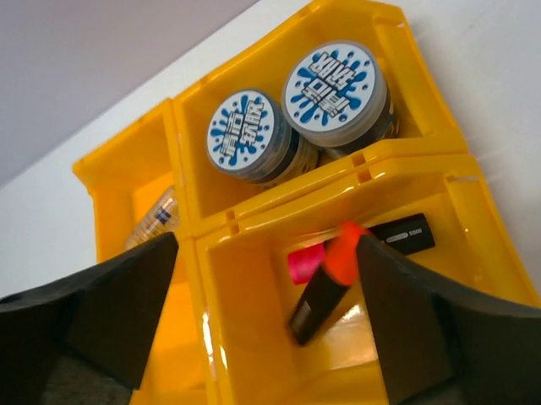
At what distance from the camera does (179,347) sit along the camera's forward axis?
31.3 centimetres

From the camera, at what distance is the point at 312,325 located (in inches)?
9.24

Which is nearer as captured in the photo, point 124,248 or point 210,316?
point 210,316

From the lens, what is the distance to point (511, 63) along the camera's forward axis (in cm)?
22.0

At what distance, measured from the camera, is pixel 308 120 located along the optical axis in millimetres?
205

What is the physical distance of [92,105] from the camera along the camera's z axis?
436 millimetres

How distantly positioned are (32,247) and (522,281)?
1.920 ft

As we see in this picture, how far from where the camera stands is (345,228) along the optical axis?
23.2cm

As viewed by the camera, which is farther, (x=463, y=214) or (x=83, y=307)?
(x=463, y=214)

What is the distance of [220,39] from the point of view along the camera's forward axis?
36.4cm

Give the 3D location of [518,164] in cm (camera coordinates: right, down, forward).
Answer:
(15.3, -2.3, 20.8)

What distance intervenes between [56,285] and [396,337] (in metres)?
0.098

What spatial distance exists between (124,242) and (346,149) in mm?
270

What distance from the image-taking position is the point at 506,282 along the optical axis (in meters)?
0.170

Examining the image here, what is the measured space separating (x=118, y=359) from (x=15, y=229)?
22.17 inches

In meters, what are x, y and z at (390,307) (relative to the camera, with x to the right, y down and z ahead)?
(0.036, 0.034, 0.104)

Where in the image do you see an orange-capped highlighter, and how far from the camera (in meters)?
(325, 283), 0.221 meters

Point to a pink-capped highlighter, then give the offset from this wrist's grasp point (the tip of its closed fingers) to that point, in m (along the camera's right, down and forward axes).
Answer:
(306, 263), offset (0.027, 0.028, 0.097)

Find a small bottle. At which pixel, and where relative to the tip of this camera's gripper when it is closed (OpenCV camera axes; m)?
(156, 218), offset (-0.110, -0.002, 0.169)

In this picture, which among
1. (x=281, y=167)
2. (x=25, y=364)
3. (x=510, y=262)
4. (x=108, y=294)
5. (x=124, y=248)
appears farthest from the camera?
(x=124, y=248)
